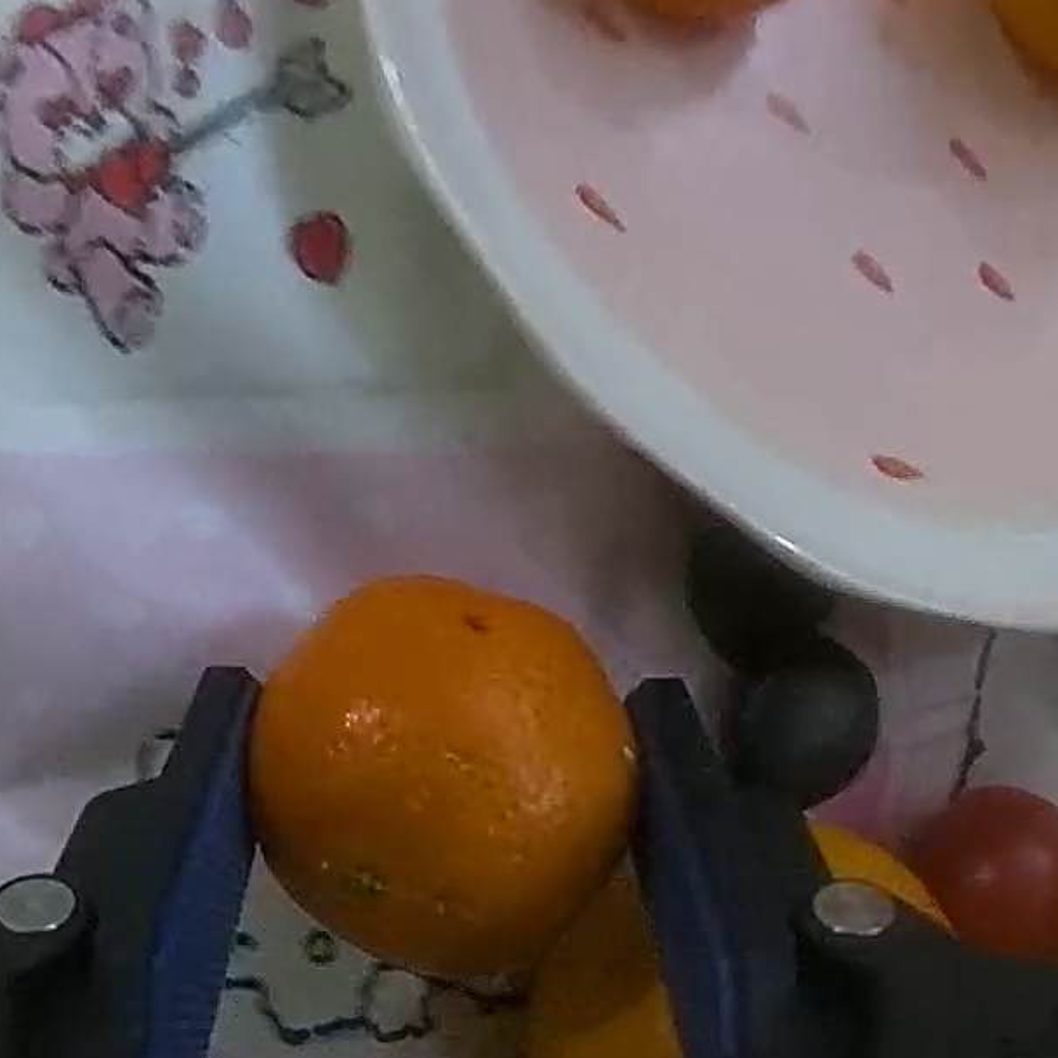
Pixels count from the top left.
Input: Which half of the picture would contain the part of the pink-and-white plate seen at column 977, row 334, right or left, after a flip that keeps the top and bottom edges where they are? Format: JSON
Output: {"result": "left"}
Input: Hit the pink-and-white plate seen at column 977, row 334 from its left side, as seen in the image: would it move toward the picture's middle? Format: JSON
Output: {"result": "no"}
